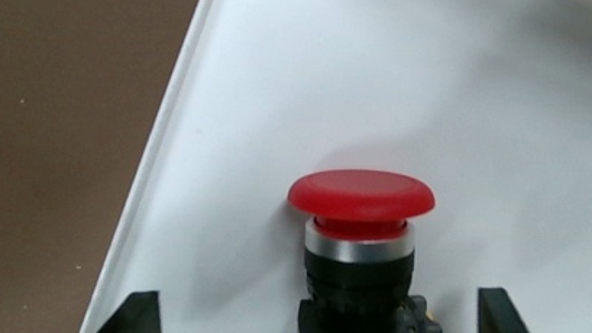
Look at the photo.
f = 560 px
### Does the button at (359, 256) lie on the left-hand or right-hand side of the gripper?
Right.

